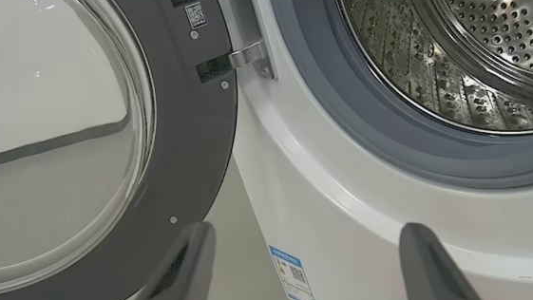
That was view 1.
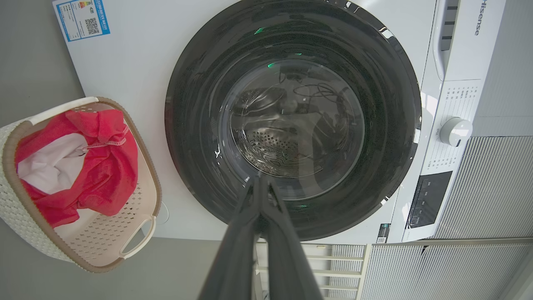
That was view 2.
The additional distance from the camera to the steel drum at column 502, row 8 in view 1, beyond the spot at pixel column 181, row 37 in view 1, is 14.9cm.
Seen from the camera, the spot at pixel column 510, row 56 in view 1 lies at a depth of 58.3cm.
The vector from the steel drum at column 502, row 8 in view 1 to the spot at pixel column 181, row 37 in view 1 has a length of 40.4cm.
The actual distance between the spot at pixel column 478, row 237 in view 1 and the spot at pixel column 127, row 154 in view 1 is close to 31.0cm.
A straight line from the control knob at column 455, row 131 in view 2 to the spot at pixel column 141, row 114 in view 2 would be 59.5cm long.
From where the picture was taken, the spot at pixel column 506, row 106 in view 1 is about 57.6cm away.
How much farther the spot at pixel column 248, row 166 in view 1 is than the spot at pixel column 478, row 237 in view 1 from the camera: 18.3cm.
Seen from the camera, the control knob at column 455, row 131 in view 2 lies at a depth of 34.8cm.
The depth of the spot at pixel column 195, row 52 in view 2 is 32.7cm.
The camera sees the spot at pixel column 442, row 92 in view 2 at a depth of 32.9cm.
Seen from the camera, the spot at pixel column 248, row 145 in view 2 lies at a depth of 44.3cm.
